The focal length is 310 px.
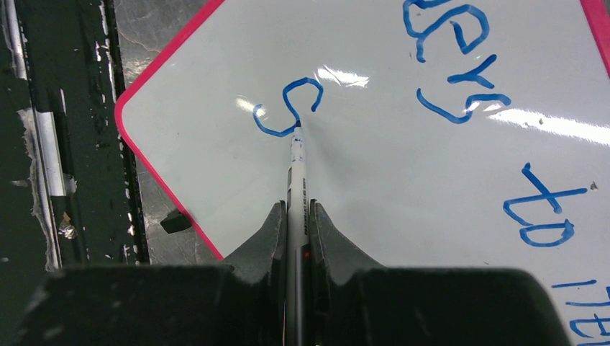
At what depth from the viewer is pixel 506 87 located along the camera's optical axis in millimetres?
149

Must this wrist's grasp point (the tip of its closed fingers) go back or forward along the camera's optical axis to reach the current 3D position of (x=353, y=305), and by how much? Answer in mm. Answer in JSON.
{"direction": "back", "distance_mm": 107}

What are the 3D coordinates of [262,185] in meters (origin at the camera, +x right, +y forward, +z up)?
(-0.030, 0.223, -0.008)

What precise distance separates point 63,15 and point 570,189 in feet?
1.208

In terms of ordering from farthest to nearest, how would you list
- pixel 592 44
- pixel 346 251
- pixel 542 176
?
pixel 542 176
pixel 592 44
pixel 346 251

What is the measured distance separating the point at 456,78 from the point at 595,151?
0.245ft

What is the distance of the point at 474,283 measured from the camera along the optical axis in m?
0.033

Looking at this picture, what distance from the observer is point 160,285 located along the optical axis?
3.3 centimetres

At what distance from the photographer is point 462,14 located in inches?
5.57

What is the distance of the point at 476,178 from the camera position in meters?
0.172

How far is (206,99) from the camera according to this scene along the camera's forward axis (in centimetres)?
20.6

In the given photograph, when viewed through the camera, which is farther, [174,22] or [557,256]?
[174,22]

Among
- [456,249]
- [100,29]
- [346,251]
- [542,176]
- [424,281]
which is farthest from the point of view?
[100,29]

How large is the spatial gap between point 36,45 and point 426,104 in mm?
297

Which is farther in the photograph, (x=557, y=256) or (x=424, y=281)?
(x=557, y=256)

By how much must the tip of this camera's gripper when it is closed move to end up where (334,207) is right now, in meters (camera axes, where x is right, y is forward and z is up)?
(0.023, 0.061, -0.006)

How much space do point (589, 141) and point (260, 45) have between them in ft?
0.571

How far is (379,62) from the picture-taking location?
0.162m

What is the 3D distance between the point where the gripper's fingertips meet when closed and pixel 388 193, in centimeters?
7.0

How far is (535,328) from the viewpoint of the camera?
30mm

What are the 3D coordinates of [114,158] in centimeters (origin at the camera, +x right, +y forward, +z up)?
(-16.4, 26.8, 1.3)

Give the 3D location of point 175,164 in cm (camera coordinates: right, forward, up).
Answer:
(-9.9, 24.1, 0.7)

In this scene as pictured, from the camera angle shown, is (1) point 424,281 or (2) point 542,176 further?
(2) point 542,176

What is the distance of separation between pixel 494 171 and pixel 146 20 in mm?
289

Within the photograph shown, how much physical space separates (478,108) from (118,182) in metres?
0.278

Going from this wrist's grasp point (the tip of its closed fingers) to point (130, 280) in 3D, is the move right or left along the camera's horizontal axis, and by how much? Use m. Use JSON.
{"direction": "left", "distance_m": 0.017}

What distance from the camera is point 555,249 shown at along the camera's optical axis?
0.174 metres
